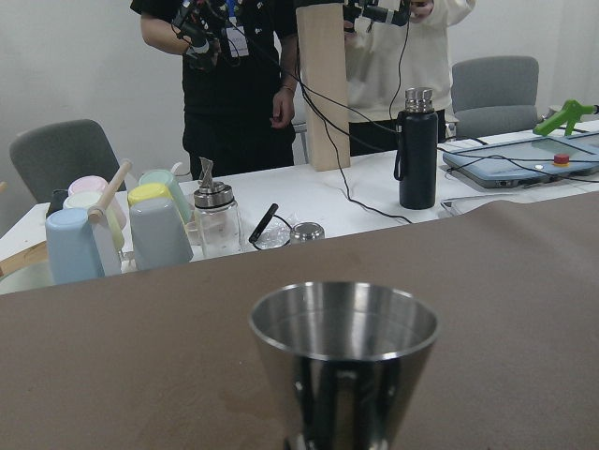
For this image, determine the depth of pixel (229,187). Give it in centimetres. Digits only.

57.3

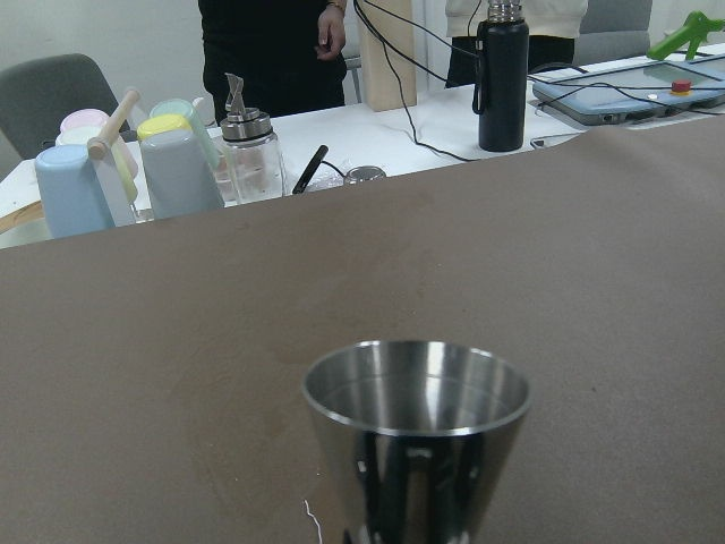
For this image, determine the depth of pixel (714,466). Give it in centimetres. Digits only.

22.5

